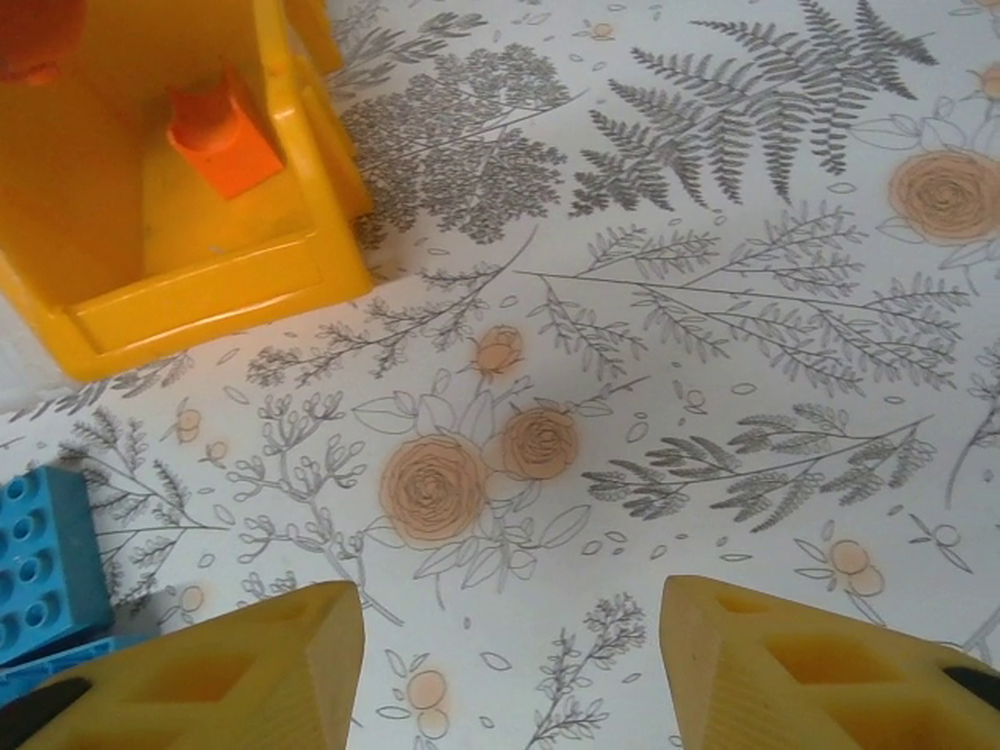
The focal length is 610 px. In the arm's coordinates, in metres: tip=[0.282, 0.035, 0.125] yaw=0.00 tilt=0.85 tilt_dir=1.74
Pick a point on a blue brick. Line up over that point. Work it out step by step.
Blue brick: pixel (39, 563)
Where the gripper would land: (578, 615)
Offset right in the picture ~ -0.183 m
Offset up in the picture ~ 0.020 m
Picture right, in the arm's axes = (cos(yaw), sin(yaw)) = (cos(0.00), sin(0.00)) = (1.000, 0.000)
Picture up, in the arm's axes = (-sin(yaw), cos(yaw)) = (0.000, 1.000)
Move = offset right * picture right + offset up * picture up = -0.183 * (1.000, 0.000) + 0.020 * (0.000, 1.000) = (-0.183, 0.020) m
Goal = tip + move = (0.282, 0.035) + (-0.183, 0.020) = (0.099, 0.055) m
Distance to move = sqrt((-0.183)**2 + 0.020**2) = 0.184 m
Already lined up (within 0.02 m)? 0.184 >= 0.02, so no
